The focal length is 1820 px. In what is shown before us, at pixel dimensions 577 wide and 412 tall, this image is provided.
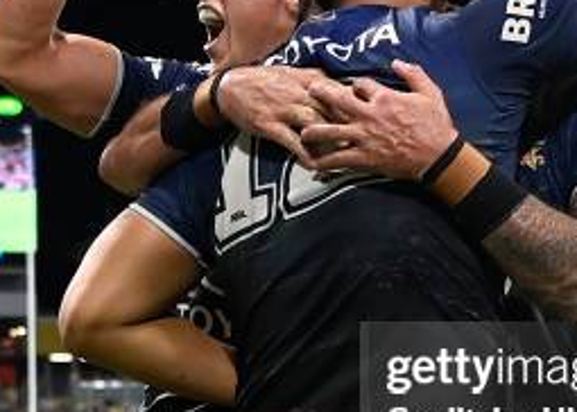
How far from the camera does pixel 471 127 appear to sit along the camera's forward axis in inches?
126

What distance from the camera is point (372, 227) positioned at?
10.1 ft

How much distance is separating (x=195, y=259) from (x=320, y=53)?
1.65 feet

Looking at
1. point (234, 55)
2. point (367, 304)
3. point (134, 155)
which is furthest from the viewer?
point (234, 55)

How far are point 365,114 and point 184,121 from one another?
68 centimetres

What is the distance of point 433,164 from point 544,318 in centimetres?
43

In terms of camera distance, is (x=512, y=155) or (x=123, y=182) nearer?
(x=512, y=155)

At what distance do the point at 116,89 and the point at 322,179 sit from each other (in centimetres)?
188

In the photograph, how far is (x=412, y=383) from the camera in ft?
9.88

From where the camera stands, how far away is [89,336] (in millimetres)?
3630

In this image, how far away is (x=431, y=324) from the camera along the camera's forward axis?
10.0ft

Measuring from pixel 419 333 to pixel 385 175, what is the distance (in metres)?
0.28

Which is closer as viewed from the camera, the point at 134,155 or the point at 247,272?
the point at 247,272

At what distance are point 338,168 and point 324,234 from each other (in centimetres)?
12

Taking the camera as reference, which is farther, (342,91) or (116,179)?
(116,179)

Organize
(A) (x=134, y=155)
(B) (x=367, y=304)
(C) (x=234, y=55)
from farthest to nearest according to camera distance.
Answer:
(C) (x=234, y=55), (A) (x=134, y=155), (B) (x=367, y=304)

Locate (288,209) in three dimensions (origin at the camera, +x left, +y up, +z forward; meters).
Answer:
(0.00, -0.01, 3.18)

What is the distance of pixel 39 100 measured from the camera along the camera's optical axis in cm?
496

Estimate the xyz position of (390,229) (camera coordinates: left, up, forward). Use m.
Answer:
(-0.17, -0.04, 3.08)

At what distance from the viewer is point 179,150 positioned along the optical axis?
12.0 feet

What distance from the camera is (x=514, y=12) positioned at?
125 inches

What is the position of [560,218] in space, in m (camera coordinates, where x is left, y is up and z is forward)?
(-0.47, -0.02, 3.15)

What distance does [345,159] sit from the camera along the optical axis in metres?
3.09
